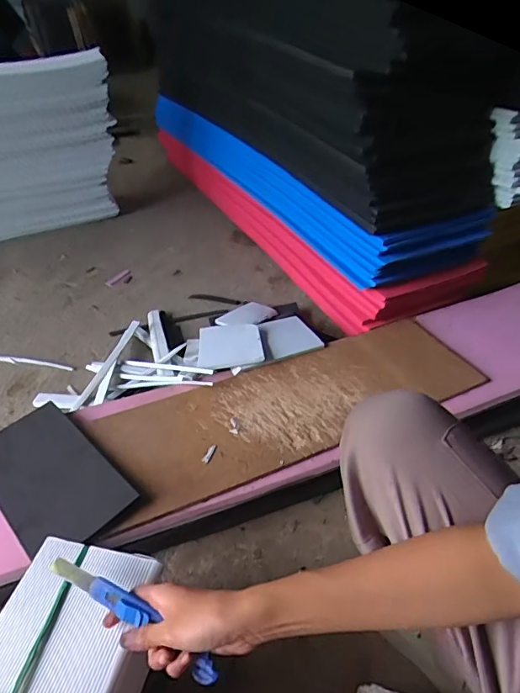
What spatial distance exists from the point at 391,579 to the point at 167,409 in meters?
0.542

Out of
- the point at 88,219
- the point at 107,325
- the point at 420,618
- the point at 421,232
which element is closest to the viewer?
the point at 420,618

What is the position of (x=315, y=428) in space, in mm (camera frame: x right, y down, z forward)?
(92, 136, 776)

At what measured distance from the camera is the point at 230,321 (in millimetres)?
1063

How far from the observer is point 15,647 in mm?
416

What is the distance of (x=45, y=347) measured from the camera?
1.063 m

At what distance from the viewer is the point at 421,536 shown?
37.3 cm

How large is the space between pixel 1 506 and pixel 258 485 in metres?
0.366

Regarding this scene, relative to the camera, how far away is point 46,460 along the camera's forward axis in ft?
2.284

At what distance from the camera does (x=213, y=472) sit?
71.4 cm

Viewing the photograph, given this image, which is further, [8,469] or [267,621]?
[8,469]

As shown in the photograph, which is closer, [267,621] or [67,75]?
[267,621]

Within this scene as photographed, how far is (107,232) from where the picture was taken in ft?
4.678

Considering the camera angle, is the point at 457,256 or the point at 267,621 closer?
the point at 267,621

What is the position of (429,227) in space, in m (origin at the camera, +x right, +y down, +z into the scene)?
(0.342, -0.240, 0.942)

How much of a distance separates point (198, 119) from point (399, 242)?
977mm

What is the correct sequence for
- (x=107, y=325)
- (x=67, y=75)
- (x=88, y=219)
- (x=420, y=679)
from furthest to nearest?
1. (x=88, y=219)
2. (x=67, y=75)
3. (x=107, y=325)
4. (x=420, y=679)

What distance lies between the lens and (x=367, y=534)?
1.410 ft

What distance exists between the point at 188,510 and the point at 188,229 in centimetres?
107.3

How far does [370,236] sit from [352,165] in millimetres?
139

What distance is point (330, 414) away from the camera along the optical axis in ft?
2.657

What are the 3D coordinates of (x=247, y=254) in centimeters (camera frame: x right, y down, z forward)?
(-3.5, -26.6, 135.0)

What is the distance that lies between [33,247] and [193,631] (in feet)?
4.509
